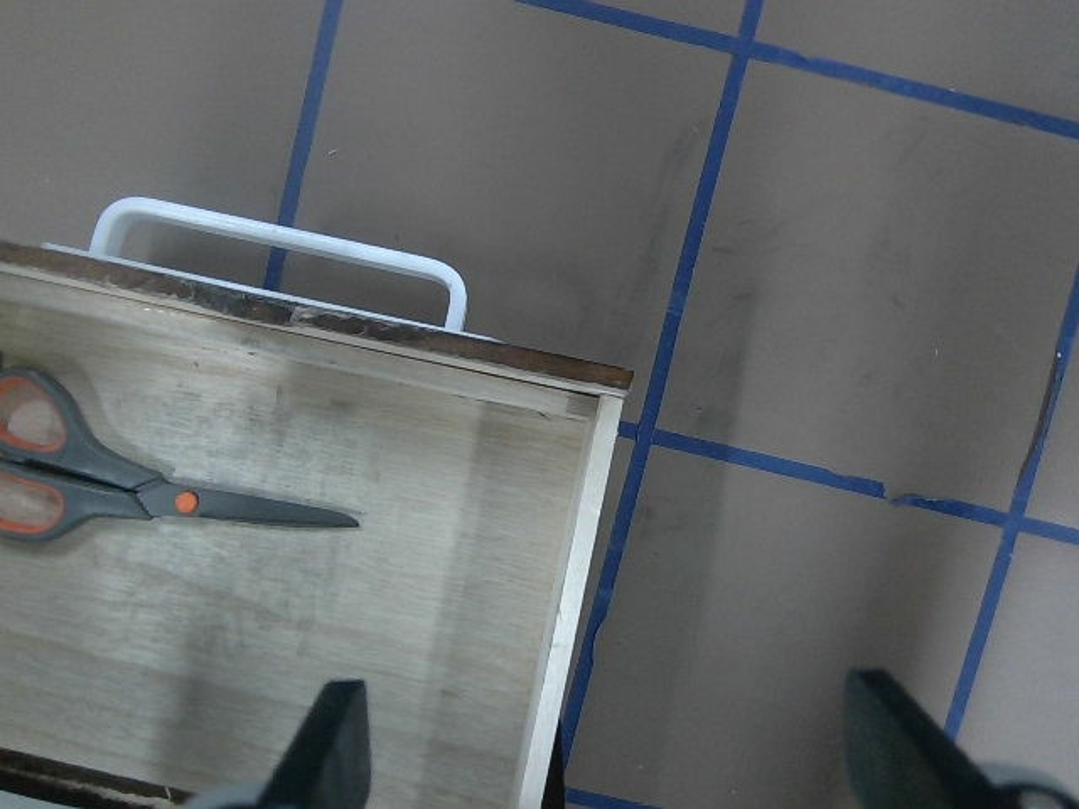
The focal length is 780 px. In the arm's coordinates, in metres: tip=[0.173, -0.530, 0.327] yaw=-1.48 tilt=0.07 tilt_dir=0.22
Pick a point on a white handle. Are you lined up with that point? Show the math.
White handle: at (125, 211)
Going straight down, the gripper lands at: (576, 528)
Offset right in the picture ~ -0.201 m
Offset up in the picture ~ 0.146 m
Picture right, in the arm's axes = (cos(yaw), sin(yaw)) = (cos(-1.48), sin(-1.48)) = (0.091, -0.996)
Picture up, in the arm's axes = (-sin(yaw), cos(yaw)) = (0.996, 0.091)
Move = offset right * picture right + offset up * picture up = -0.201 * (0.091, -0.996) + 0.146 * (0.996, 0.091) = (0.127, 0.213) m
Target = tip + move = (0.173, -0.530) + (0.127, 0.213) = (0.300, -0.317) m
Length of the move = sqrt(0.127**2 + 0.213**2) = 0.248 m
Lined up (within 0.02 m)? 0.248 >= 0.02, so no
